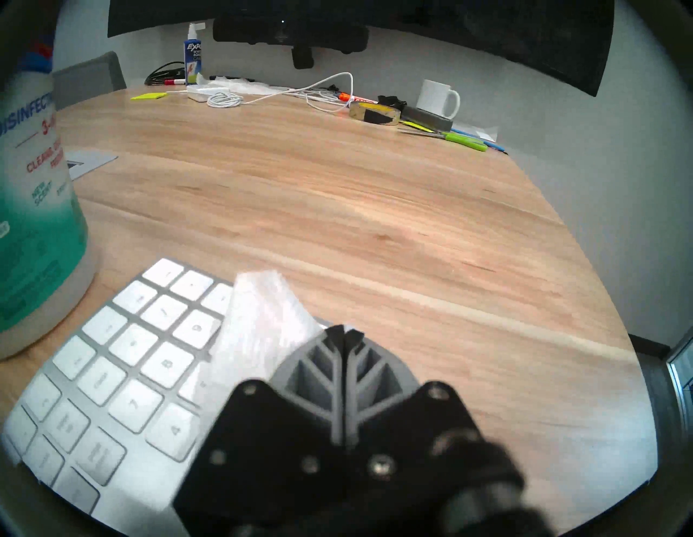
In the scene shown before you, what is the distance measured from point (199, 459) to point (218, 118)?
0.485 meters

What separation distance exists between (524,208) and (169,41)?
1.294m

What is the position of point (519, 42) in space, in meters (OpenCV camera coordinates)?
(0.427, -0.549, 0.504)

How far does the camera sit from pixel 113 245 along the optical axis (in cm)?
14.6

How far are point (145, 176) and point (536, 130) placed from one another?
1.001m

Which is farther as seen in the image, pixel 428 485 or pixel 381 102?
pixel 381 102

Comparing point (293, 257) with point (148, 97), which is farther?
point (148, 97)

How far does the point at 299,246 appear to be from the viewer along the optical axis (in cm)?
17.4

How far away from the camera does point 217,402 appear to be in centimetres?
8.8

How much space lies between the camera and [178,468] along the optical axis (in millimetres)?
69

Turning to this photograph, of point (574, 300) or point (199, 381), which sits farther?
point (574, 300)

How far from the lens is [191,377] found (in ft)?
0.303

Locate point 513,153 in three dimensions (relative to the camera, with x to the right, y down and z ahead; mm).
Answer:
(557, -372, 794)

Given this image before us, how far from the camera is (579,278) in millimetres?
201

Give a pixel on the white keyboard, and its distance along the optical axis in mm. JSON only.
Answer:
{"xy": [123, 359], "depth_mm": 90}

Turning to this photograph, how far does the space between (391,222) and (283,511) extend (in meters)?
0.200

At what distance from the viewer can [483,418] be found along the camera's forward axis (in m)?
0.103

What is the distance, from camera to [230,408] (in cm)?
6.8

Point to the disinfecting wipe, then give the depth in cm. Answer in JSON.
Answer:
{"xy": [259, 330], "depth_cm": 11.4}
